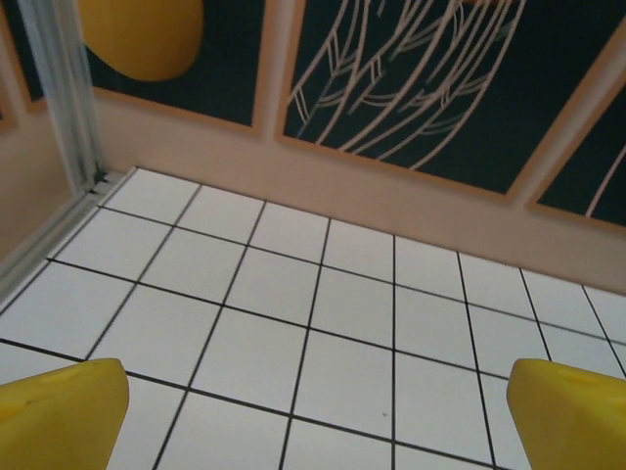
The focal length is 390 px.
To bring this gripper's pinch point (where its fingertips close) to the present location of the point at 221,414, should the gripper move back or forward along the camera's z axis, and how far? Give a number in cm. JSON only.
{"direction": "forward", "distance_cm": 25.5}

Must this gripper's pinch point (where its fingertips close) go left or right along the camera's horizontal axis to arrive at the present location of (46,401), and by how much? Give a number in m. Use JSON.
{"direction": "left", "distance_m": 0.049}

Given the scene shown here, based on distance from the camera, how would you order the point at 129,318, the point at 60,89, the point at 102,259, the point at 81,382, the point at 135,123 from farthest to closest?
the point at 135,123, the point at 60,89, the point at 102,259, the point at 129,318, the point at 81,382

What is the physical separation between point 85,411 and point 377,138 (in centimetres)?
46.2

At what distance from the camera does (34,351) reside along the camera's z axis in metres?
0.355

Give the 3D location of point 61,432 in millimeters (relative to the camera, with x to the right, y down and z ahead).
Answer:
(-46, 36, 71)

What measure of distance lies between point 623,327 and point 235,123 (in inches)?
23.83

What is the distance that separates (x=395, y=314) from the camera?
1.553 ft

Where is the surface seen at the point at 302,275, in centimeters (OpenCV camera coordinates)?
(-1.1, 4.8, 49.0)

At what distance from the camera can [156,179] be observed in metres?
0.565

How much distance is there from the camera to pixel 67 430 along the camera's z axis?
73 mm

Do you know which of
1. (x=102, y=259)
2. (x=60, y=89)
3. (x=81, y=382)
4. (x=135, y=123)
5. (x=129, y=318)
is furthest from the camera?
(x=135, y=123)

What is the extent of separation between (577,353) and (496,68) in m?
0.366

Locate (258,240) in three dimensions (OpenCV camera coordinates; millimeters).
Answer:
(-70, 4, 519)

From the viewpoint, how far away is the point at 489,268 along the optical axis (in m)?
0.572

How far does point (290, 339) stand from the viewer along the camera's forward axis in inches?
16.54

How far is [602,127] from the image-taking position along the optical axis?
1.442ft

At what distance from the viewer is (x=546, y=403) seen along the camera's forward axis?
80 millimetres

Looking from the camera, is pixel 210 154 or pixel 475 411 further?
pixel 210 154

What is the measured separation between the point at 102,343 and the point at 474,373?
397mm

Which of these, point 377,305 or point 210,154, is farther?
point 210,154

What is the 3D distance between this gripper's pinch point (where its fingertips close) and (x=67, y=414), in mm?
52

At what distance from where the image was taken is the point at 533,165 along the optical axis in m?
0.481

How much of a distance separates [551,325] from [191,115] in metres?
0.555

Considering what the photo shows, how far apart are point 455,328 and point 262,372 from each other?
0.805 ft

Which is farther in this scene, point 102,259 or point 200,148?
point 200,148

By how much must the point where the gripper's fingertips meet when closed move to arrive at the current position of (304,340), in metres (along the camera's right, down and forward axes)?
(-0.008, 0.078, 0.329)
